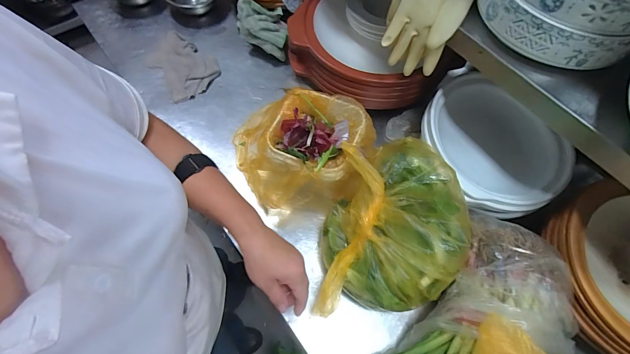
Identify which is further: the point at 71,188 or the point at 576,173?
the point at 576,173

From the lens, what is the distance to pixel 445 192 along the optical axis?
0.536 m

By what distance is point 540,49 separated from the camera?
475 millimetres

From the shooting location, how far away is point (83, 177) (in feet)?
0.727

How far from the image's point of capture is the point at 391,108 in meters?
0.788

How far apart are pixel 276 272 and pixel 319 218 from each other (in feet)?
1.012

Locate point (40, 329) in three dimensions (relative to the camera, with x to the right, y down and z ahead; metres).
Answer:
(-0.135, 0.075, 0.156)

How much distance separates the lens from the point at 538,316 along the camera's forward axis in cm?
48.4

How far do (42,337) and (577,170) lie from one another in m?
1.042

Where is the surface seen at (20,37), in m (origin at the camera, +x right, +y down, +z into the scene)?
(-0.204, -0.097, 0.219)

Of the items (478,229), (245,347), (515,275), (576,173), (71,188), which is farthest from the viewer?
(245,347)

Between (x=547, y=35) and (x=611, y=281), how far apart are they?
19.17 inches

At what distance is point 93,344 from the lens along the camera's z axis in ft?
0.659

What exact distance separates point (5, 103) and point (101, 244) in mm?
103

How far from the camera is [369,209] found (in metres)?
0.541

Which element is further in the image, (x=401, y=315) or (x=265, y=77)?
(x=265, y=77)

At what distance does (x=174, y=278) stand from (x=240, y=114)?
1.972 feet

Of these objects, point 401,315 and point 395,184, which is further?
point 401,315

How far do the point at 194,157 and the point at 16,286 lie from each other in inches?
10.83

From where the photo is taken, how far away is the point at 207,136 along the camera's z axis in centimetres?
78.8

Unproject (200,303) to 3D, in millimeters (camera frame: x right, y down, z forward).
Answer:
(-147, 162, 406)

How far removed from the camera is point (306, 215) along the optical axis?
0.711 m

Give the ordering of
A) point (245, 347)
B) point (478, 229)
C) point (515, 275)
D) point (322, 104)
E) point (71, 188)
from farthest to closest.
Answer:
1. point (245, 347)
2. point (322, 104)
3. point (478, 229)
4. point (515, 275)
5. point (71, 188)
